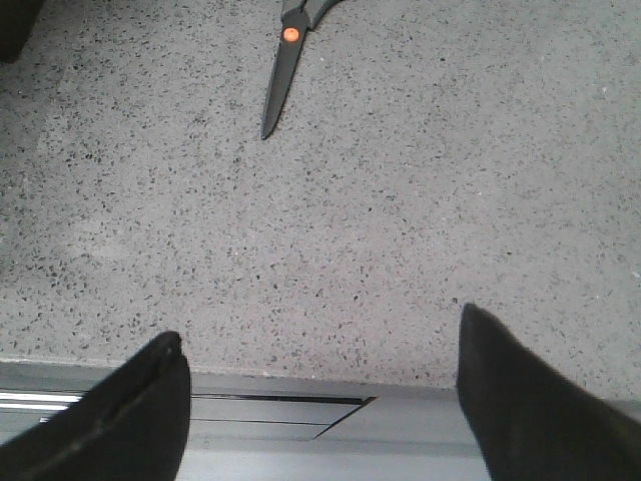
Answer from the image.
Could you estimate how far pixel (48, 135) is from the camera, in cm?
Roughly 27 centimeters
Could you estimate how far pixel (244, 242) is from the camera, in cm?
Roughly 26 centimeters
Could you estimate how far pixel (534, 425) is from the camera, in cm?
Roughly 8 centimeters
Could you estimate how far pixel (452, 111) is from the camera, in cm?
Roughly 32 centimeters
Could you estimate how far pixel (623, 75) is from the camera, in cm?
Roughly 35 centimeters
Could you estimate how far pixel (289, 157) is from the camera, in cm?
Roughly 29 centimeters
